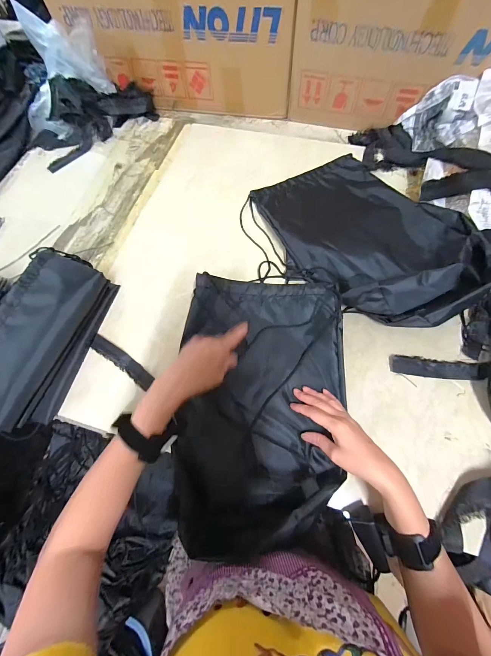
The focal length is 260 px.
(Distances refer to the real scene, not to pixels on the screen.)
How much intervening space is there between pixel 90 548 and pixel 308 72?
947mm

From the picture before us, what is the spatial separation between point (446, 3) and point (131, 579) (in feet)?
4.241

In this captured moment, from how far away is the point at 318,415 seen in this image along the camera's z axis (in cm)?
38.5

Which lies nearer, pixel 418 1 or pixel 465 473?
pixel 465 473

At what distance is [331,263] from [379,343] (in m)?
0.173

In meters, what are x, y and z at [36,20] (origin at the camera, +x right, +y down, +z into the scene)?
(-0.463, -0.679, 0.583)

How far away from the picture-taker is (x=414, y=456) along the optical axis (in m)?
0.398

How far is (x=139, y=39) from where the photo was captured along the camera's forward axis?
2.020 feet

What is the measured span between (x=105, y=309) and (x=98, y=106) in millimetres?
556

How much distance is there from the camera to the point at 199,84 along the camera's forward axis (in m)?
0.684

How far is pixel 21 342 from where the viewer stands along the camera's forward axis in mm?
405

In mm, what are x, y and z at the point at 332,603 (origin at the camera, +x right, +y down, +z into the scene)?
(75, 237, 227)

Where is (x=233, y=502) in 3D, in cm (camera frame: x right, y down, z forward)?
(-1.8, 25.1, 37.9)

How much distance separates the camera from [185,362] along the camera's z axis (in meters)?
0.338

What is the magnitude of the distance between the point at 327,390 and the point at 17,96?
3.792ft

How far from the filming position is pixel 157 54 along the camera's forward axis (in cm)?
63.8

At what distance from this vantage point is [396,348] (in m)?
0.463

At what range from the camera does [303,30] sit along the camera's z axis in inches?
21.82

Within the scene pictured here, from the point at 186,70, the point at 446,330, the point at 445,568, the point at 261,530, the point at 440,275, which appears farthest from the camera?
the point at 186,70

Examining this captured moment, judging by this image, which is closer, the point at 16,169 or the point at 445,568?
the point at 445,568

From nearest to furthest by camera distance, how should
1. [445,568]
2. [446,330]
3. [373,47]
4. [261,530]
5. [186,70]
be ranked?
[445,568]
[261,530]
[446,330]
[373,47]
[186,70]

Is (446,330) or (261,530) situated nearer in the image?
(261,530)

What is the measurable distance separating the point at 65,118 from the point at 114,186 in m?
0.285
